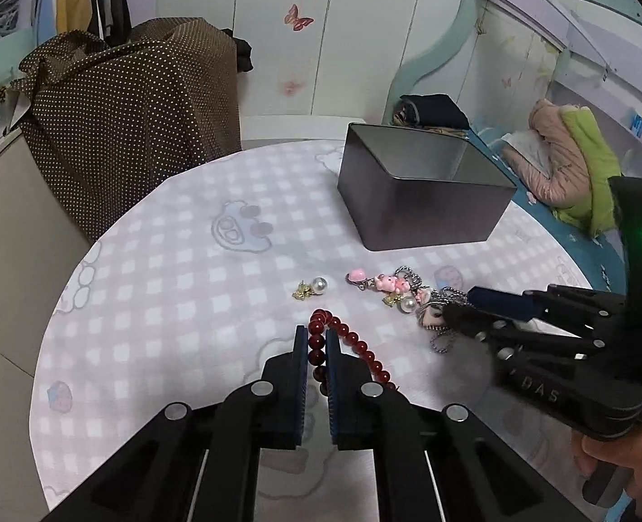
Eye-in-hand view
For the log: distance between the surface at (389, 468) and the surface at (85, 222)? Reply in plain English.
It's about 92.6 centimetres.

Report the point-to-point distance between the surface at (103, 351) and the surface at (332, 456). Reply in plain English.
Looks like 15.4 centimetres.

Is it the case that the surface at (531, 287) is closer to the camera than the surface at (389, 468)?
no

